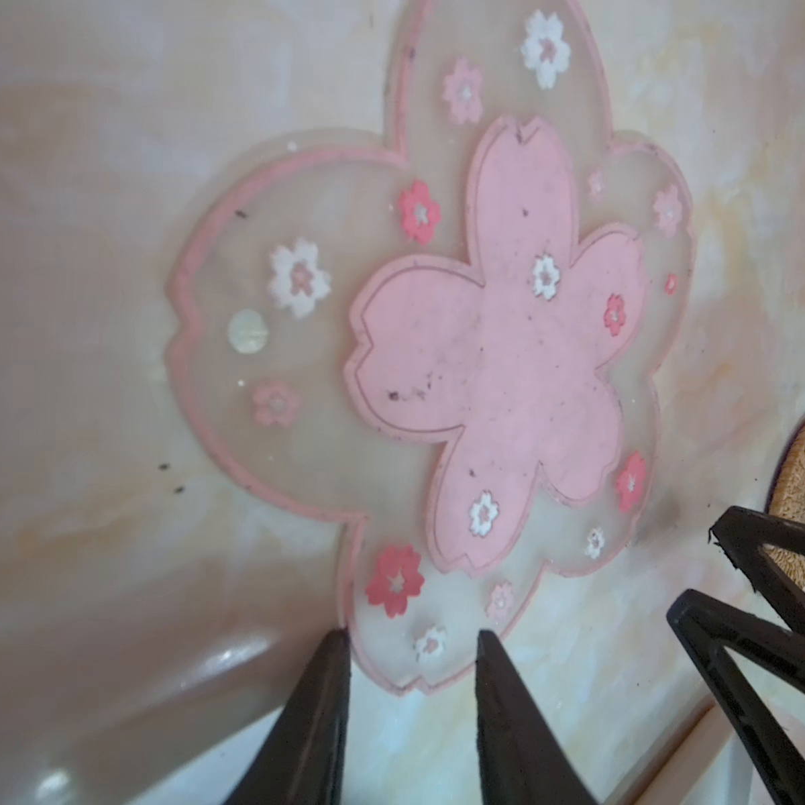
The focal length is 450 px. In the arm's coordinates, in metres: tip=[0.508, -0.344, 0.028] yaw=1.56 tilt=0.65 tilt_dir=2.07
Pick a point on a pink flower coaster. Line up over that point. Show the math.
Pink flower coaster: at (488, 349)
Spot straight below the gripper: (382, 625)
Error right in the picture ~ 0.028 m
Error up in the picture ~ 0.058 m
Picture right, in the arm's axes = (cos(yaw), sin(yaw)) = (cos(1.56), sin(1.56)) = (0.011, 1.000)
Picture up, in the arm's axes = (-sin(yaw), cos(yaw)) = (-1.000, 0.011)
Move = error right * picture right + error up * picture up = 0.028 * (0.011, 1.000) + 0.058 * (-1.000, 0.011) = (-0.058, 0.029) m
New position = tip + move = (0.508, -0.344) + (-0.058, 0.029) = (0.450, -0.315) m
Length of the move = sqrt((-0.058)**2 + 0.029**2) = 0.065 m
Lined up before moving (within 0.02 m)? 0.065 >= 0.02, so no
